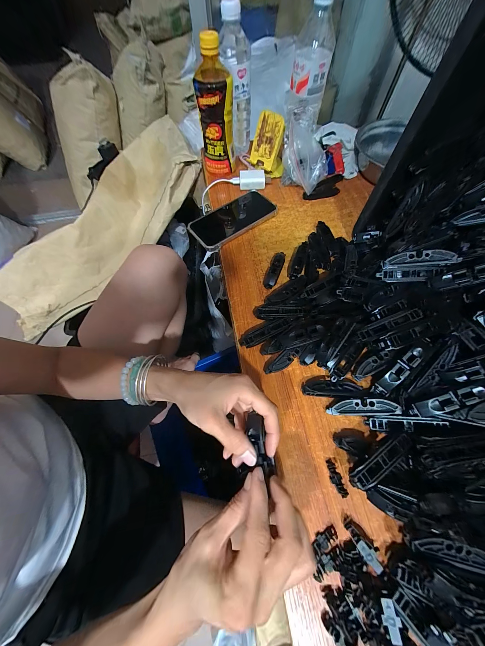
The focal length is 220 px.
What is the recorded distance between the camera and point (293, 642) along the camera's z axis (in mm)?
195

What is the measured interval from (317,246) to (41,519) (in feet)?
1.69

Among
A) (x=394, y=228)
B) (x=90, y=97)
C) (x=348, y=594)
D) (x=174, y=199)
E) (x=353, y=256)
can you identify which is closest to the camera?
(x=348, y=594)

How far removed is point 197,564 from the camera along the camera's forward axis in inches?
6.39

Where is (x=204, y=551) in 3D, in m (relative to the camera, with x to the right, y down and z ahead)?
(-0.029, 0.175, 0.165)

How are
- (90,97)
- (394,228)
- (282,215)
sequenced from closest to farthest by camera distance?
1. (394,228)
2. (282,215)
3. (90,97)

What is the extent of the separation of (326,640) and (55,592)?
313mm

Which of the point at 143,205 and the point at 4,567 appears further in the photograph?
the point at 143,205

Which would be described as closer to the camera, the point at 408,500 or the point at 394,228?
the point at 408,500

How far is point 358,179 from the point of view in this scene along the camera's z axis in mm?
476

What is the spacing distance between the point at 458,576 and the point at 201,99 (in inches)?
26.65

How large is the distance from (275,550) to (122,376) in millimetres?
212

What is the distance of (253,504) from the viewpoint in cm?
17.1

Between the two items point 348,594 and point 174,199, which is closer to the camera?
point 348,594

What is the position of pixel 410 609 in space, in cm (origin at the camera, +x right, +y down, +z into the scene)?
(14.7, 25.0, 18.9)

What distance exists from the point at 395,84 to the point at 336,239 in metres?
1.20

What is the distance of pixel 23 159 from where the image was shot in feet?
4.91

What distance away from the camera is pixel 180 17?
3.590ft

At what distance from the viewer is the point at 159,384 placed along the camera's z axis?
227 millimetres

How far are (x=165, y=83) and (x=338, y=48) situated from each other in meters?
0.85

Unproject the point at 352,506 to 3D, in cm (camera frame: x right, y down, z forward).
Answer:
(11.9, 19.9, 23.4)

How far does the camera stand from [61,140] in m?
1.02

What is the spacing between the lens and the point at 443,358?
0.24 m
